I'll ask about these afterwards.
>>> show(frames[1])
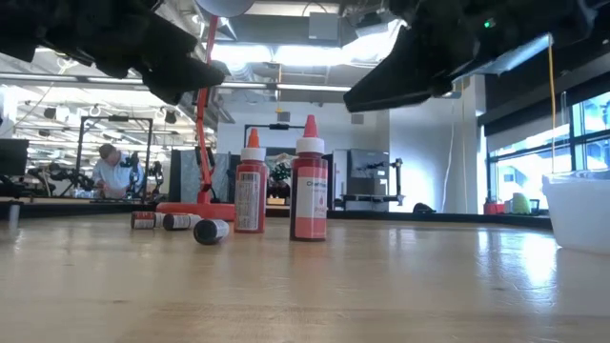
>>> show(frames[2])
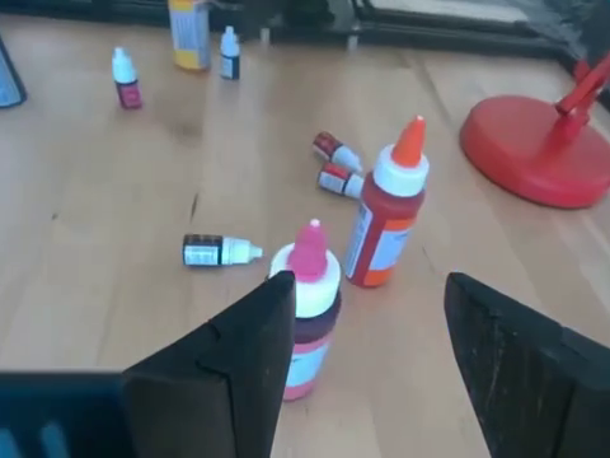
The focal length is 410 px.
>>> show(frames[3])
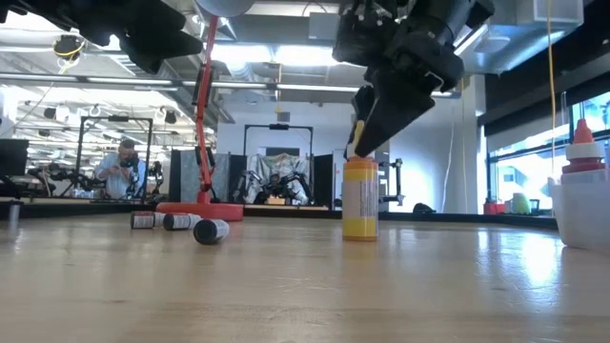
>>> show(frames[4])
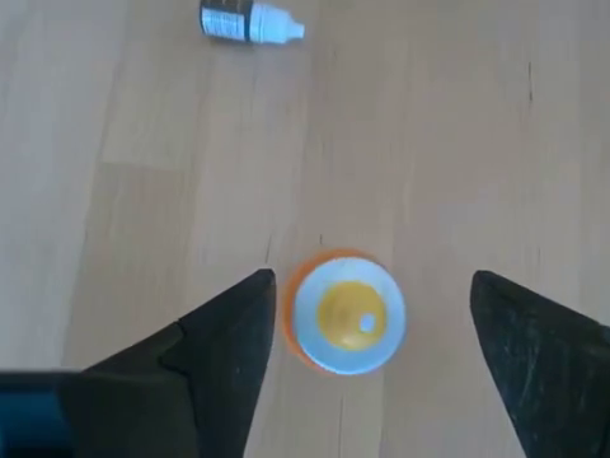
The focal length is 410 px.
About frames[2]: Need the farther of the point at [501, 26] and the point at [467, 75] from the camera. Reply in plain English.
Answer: The point at [501, 26], it's more distant.
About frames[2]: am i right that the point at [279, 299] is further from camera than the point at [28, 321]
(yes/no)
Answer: No.
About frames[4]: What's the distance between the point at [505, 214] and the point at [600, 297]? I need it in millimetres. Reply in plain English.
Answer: Around 60 mm, point to point.
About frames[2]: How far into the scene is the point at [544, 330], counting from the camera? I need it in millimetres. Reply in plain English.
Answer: It's roughly 70 mm from the lens.
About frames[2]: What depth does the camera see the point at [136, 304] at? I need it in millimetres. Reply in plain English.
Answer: 245 mm from the camera.
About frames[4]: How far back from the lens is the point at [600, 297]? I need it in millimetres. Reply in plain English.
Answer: Maybe 185 mm.
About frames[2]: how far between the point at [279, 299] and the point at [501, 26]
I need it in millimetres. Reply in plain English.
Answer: Straight line: 637 mm.
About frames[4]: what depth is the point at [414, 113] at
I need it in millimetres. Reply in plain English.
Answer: Maybe 199 mm.
